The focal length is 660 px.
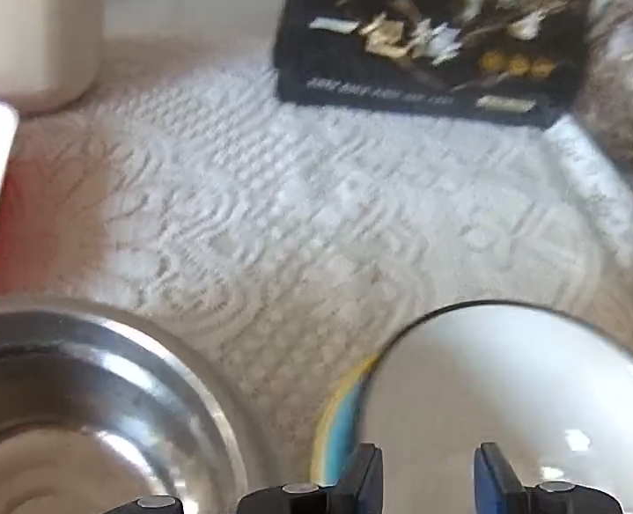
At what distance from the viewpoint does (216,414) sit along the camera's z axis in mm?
236

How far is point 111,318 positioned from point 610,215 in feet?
1.208

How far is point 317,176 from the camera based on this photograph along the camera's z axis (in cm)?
43.7

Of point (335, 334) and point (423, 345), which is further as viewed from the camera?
point (335, 334)

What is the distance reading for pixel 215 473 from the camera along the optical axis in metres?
0.234

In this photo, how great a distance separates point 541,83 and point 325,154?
0.639 ft

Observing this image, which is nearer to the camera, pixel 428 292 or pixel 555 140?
pixel 428 292

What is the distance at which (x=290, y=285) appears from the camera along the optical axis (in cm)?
36.7

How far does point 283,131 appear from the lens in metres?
0.468

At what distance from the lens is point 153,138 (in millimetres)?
441

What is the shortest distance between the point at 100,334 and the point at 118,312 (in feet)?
0.037

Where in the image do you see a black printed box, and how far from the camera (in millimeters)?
(433, 17), 465 millimeters

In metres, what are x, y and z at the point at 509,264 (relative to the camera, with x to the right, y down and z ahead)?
(0.123, 0.004, 0.408)

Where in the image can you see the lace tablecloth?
(293, 210)

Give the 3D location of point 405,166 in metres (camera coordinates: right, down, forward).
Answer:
(0.062, -0.064, 0.460)

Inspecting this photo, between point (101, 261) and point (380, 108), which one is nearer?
point (101, 261)

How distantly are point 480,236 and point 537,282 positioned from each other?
49mm

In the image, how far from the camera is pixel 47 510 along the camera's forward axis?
0.248m

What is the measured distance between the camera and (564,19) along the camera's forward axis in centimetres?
47.8

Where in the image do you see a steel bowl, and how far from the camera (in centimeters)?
(28, 449), 26.1 centimeters
